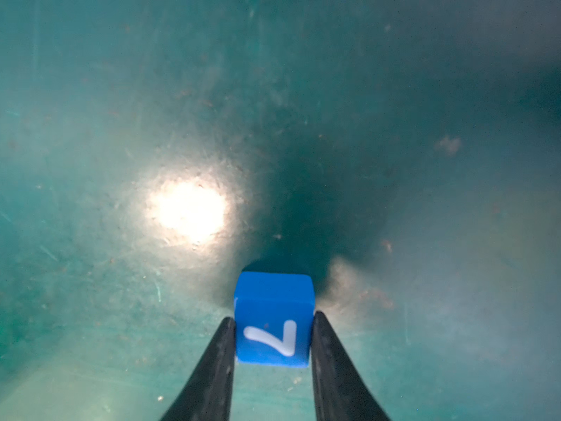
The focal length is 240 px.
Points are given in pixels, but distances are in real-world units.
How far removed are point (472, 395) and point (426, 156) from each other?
115 mm

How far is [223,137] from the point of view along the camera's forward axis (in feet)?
0.268

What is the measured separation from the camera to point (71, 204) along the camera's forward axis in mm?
91

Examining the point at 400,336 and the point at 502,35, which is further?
the point at 400,336

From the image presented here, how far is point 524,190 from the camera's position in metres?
0.089

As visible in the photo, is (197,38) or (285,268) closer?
(197,38)

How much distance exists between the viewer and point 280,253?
0.322 ft

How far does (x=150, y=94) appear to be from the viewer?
3.01 inches

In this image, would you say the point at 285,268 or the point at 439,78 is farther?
the point at 285,268

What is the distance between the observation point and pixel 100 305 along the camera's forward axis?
108 mm

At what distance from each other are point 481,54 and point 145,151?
11.5cm

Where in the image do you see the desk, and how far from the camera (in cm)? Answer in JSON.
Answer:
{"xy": [75, 146], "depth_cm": 8.3}

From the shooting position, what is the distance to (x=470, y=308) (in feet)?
0.352

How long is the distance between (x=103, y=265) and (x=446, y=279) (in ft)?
0.474

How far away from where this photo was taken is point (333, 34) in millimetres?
71

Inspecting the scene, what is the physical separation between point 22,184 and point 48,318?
0.063m

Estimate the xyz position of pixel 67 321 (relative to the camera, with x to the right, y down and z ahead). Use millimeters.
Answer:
(-102, 49, 111)

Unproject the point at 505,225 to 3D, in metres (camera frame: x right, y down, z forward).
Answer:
(0.084, 0.005, 0.094)
